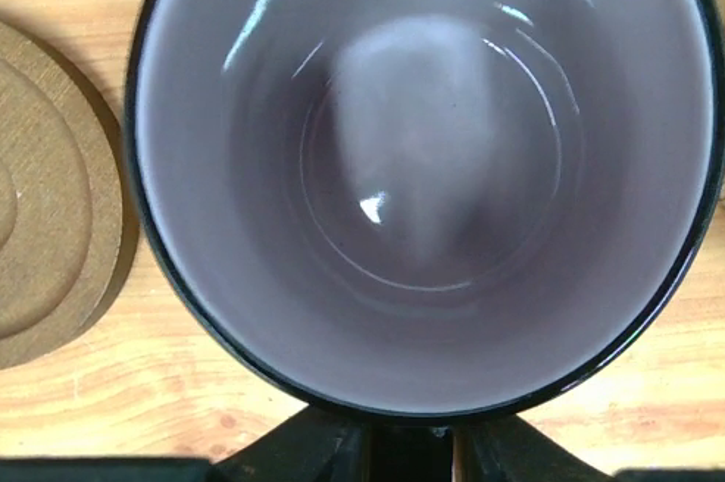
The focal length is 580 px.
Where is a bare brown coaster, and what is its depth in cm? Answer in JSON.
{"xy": [12, 207], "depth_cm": 17.5}
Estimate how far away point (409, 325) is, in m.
0.111
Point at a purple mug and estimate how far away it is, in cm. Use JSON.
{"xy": [424, 163], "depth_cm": 13.3}
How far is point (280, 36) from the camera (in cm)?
10.4
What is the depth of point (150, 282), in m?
0.184
